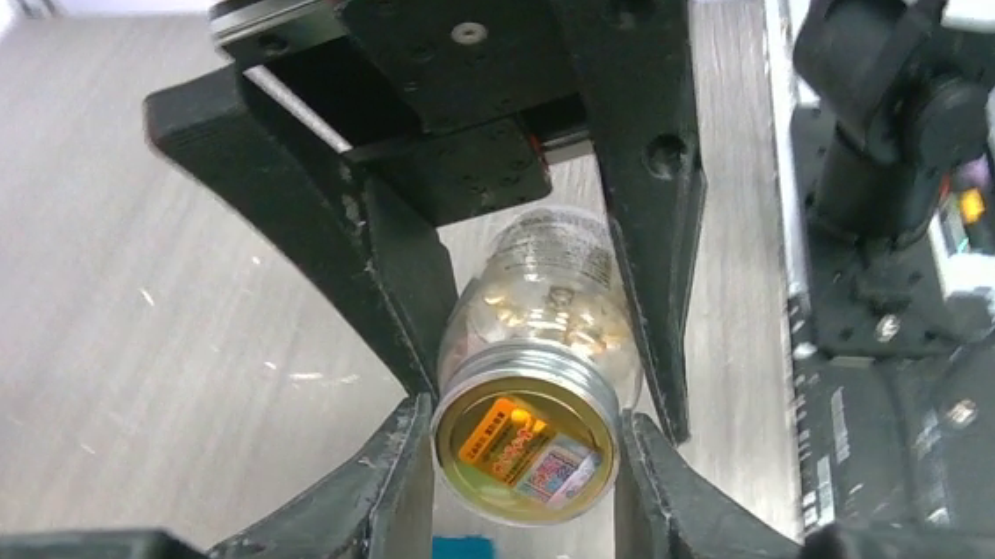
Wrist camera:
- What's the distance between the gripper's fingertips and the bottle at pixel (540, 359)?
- About 0.018 m.
